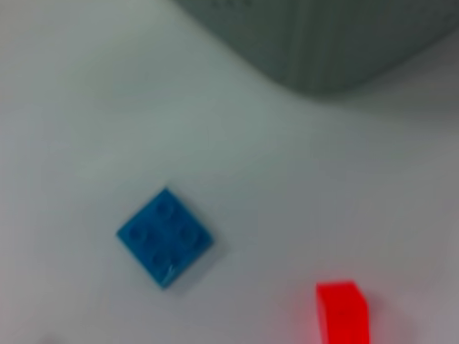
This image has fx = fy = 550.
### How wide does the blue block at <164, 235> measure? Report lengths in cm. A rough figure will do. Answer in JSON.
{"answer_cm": 3}

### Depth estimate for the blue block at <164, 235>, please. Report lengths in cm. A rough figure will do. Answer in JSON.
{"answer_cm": 25}

